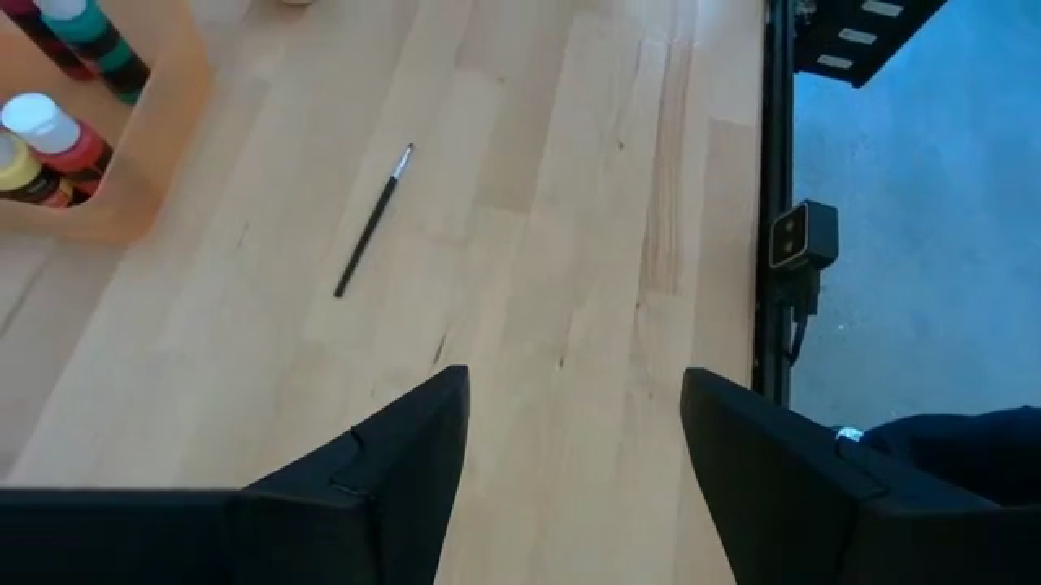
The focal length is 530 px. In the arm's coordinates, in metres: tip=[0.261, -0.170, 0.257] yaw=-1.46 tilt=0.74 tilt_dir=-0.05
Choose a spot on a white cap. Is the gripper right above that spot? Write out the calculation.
White cap: pixel (34, 119)
Going straight down, the gripper lands at: (484, 471)
Gap right in the image ≈ -0.268 m
Gap up in the image ≈ 0.182 m
Image right, in the arm's axes = (cos(yaw), sin(yaw)) = (cos(-1.46), sin(-1.46)) = (0.111, -0.994)
Image up, in the arm's axes = (-sin(yaw), cos(yaw)) = (0.994, 0.111)
Move = gap right · image right + gap up · image up = -0.268 · (0.111, -0.994) + 0.182 · (0.994, 0.111) = (0.151, 0.287) m
Target = tip + move = (0.261, -0.170) + (0.151, 0.287) = (0.412, 0.117) m
Distance to move = √(0.151² + 0.287²) = 0.324 m
Lined up (within 0.02 m)? 0.324 ≥ 0.02, so no
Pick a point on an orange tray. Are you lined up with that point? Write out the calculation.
Orange tray: pixel (150, 129)
Going straight down, the gripper lands at: (484, 471)
Gap right in the image ≈ -0.241 m
Gap up in the image ≈ 0.219 m
Image right, in the arm's axes = (cos(yaw), sin(yaw)) = (cos(-1.46), sin(-1.46)) = (0.111, -0.994)
Image up, in the arm's axes = (-sin(yaw), cos(yaw)) = (0.994, 0.111)
Move = gap right · image right + gap up · image up = -0.241 · (0.111, -0.994) + 0.219 · (0.994, 0.111) = (0.191, 0.264) m
Target = tip + move = (0.261, -0.170) + (0.191, 0.264) = (0.452, 0.094) m
Distance to move = √(0.191² + 0.264²) = 0.326 m
Lined up (within 0.02 m)? 0.326 ≥ 0.02, so no
